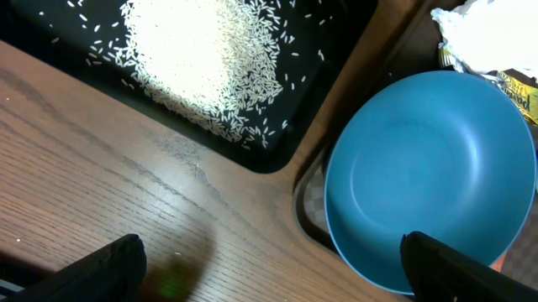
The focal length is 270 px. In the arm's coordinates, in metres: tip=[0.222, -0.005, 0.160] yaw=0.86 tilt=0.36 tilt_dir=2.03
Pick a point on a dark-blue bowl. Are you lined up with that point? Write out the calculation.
Dark-blue bowl: pixel (432, 170)
Going straight down, the gripper lands at: (244, 168)
Gap right in the image: about 0.197 m
Gap up in the image: about -0.008 m
Image right, in the arm's axes = (cos(yaw), sin(yaw)) = (cos(0.86), sin(0.86)) = (0.652, 0.758)
Image up, in the arm's axes = (-sin(yaw), cos(yaw)) = (-0.758, 0.652)
Move = gap right * image right + gap up * image up = 0.197 * (0.652, 0.758) + (-0.008) * (-0.758, 0.652) = (0.135, 0.144) m
Goal = tip + move = (0.222, -0.005) + (0.135, 0.144) = (0.357, 0.139) m
Distance to move = sqrt(0.135^2 + 0.144^2) = 0.197 m
Lined up (within 0.02 m)? 0.197 >= 0.02, so no
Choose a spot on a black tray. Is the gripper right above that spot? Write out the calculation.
Black tray: pixel (27, 32)
Going straight down, the gripper lands at: (244, 168)
Gap right in the image: about -0.177 m
Gap up in the image: about 0.113 m
Image right, in the arm's axes = (cos(yaw), sin(yaw)) = (cos(0.86), sin(0.86)) = (0.652, 0.758)
Image up, in the arm's axes = (-sin(yaw), cos(yaw)) = (-0.758, 0.652)
Move = gap right * image right + gap up * image up = -0.177 * (0.652, 0.758) + 0.113 * (-0.758, 0.652) = (-0.201, -0.060) m
Goal = tip + move = (0.222, -0.005) + (-0.201, -0.060) = (0.021, -0.065) m
Distance to move = sqrt((-0.201)^2 + (-0.060)^2) = 0.210 m
Lined up (within 0.02 m)? 0.210 >= 0.02, so no
